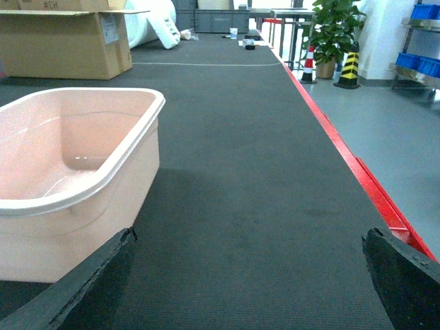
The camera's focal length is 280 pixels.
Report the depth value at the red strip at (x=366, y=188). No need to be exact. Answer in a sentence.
The red strip at (x=366, y=188) has a depth from the camera of 51 cm.
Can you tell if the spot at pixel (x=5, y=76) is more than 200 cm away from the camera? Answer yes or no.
no
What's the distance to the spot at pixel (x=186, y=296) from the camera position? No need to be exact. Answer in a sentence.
The spot at pixel (x=186, y=296) has a depth from the camera of 32 cm.
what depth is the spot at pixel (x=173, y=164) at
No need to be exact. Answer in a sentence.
The spot at pixel (x=173, y=164) has a depth from the camera of 58 cm.
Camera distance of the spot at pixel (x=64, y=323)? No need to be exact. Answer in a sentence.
The z-distance from the camera to the spot at pixel (x=64, y=323) is 7 cm.
